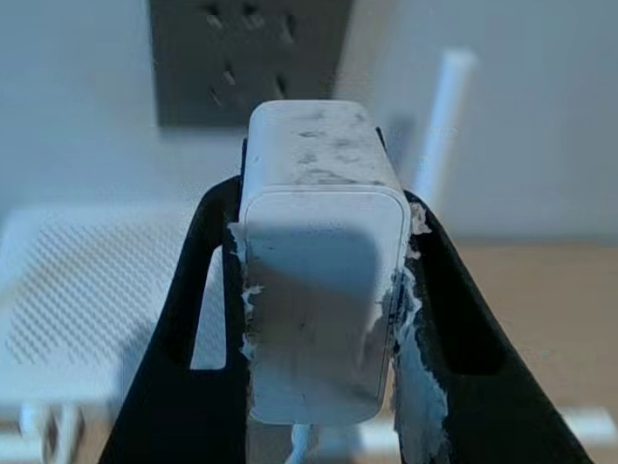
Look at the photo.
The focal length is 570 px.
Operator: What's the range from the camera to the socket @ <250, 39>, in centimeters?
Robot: Roughly 25.8 cm from the viewpoint.
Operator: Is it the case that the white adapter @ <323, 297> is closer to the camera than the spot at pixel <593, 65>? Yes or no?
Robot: yes
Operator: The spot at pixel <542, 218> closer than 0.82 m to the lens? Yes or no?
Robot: yes
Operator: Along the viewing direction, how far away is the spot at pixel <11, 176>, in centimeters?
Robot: Roughly 31.1 cm.
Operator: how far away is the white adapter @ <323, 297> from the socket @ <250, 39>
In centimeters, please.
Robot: That's roughly 18.3 cm.
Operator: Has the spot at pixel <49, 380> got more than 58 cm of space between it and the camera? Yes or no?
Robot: no
